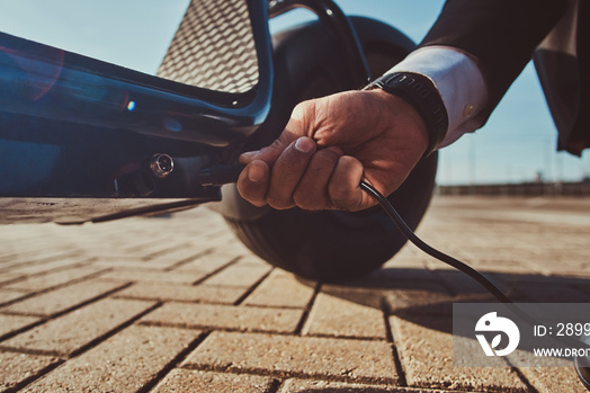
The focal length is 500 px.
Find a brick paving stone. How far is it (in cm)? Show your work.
Pixel: (295, 356)
Edges: (194, 351), (394, 363)
Span in pixels = sqrt((394 - 194)**2 + (363 - 351)**2) = 200 px
Actual span ~ 18.1 cm
Depth = focal length * actual span / span in pixels = 500 * 18.1 / 200 = 45.2 cm
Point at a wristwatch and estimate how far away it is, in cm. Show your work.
Pixel: (418, 100)
Edges: (392, 73), (446, 134)
Span in pixels = sqrt((446 - 392)**2 + (134 - 73)**2) = 81 px
Actual span ~ 7.0 cm
Depth = focal length * actual span / span in pixels = 500 * 7.0 / 81 = 43.2 cm
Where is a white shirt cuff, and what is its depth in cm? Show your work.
Pixel: (452, 86)
Edges: (425, 46), (479, 127)
Span in pixels = sqrt((479 - 425)**2 + (127 - 46)**2) = 97 px
Actual span ~ 9.0 cm
Depth = focal length * actual span / span in pixels = 500 * 9.0 / 97 = 46.4 cm
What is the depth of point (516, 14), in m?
0.469
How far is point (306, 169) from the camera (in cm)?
39.3
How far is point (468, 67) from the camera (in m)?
0.460
